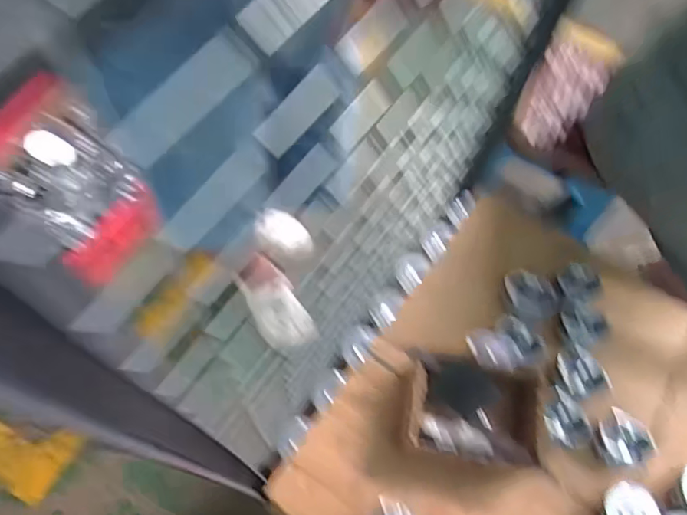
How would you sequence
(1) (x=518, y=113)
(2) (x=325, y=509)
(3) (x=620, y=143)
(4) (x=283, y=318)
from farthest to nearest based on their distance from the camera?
(4) (x=283, y=318) > (1) (x=518, y=113) > (3) (x=620, y=143) > (2) (x=325, y=509)

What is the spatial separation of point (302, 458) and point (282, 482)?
46 millimetres

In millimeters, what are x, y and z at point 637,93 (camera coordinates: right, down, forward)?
(433, -239, 816)

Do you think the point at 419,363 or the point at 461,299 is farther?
the point at 461,299

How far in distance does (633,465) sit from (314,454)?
18.81 inches

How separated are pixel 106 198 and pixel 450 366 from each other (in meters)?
0.871

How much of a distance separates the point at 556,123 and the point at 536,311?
0.356m

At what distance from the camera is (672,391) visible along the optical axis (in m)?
0.897

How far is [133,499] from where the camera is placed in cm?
108.4

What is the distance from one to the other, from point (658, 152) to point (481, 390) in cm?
44.5

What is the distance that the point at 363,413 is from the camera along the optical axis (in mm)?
849

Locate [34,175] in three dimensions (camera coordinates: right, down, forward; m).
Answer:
(-0.703, -0.183, 1.215)

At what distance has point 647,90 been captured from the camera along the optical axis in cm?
80.0

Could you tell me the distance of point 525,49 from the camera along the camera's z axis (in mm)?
637

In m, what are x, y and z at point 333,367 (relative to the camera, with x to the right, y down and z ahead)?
(-0.018, 0.180, 0.861)

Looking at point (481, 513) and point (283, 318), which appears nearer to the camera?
point (481, 513)

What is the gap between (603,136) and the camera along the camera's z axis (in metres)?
0.904

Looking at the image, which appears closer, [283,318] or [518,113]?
[518,113]

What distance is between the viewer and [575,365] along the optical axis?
0.858 metres

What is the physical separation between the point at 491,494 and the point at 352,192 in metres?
0.513

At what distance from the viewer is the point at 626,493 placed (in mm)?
757

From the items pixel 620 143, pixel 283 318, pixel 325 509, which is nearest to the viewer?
pixel 325 509

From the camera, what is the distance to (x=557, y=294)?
0.903 metres
